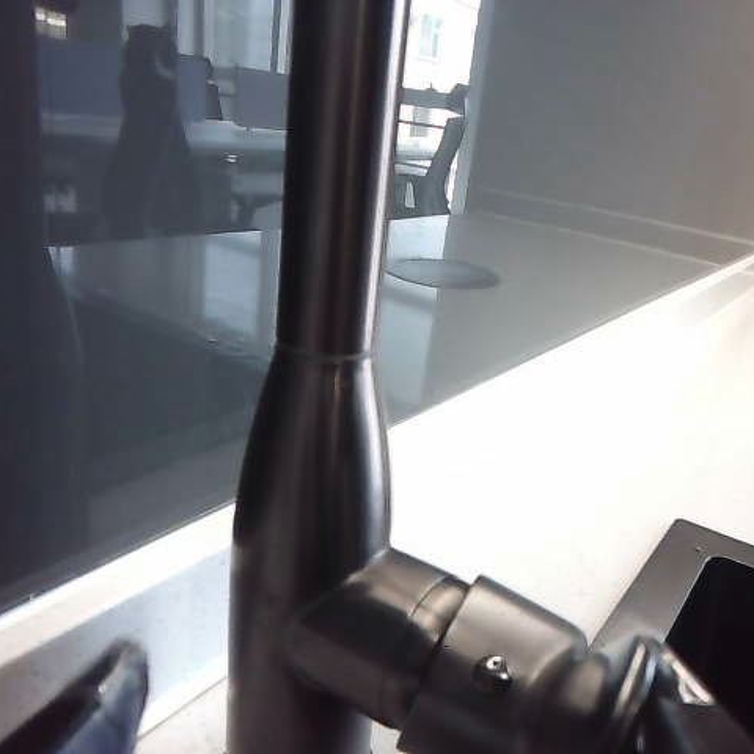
### gripper to the faucet located at (x=319, y=407): go left or go right?
left

### what is distance of the faucet located at (x=319, y=407) to the camera
16.5 cm

